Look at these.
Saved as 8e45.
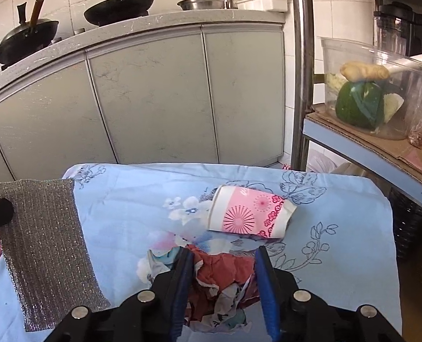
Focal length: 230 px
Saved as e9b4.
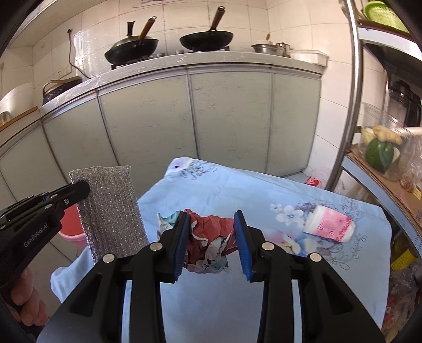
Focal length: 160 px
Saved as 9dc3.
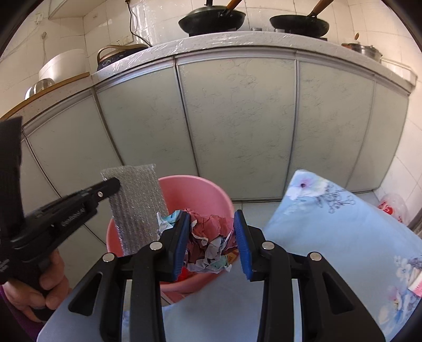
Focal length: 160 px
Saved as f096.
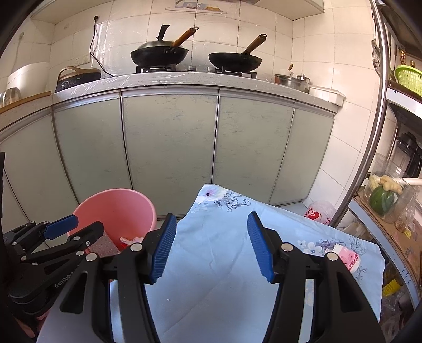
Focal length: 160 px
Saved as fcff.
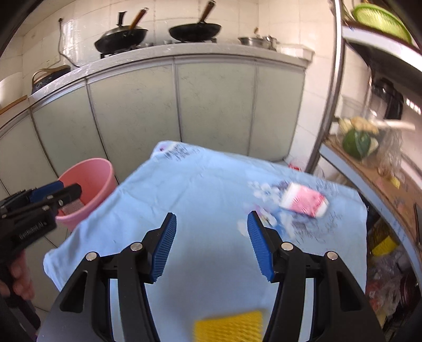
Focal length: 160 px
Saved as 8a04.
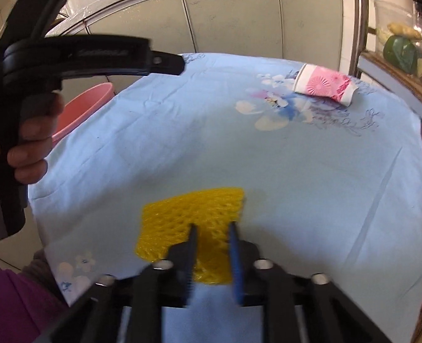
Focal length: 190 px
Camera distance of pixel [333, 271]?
9.7 cm
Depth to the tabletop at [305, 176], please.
15.1 cm
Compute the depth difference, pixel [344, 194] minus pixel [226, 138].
-6.8 cm
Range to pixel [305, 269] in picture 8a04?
10.4 cm
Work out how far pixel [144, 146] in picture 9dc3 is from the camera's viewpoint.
65.5 cm
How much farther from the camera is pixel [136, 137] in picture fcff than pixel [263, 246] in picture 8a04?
58.2 cm
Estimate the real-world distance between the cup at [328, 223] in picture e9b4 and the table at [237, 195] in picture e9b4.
17.9 cm
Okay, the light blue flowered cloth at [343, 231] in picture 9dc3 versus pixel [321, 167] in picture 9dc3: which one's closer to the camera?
The light blue flowered cloth at [343, 231] in picture 9dc3
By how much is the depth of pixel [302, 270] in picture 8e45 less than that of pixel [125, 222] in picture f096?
24.0 cm
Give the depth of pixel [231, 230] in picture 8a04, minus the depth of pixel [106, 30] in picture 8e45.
-43.1 cm
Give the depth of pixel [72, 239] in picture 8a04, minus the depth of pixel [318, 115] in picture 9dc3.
-33.3 cm
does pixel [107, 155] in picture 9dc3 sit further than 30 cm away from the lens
Yes
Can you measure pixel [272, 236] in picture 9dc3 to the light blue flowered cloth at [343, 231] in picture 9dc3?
12.4 cm
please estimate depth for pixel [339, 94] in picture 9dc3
40.4 cm
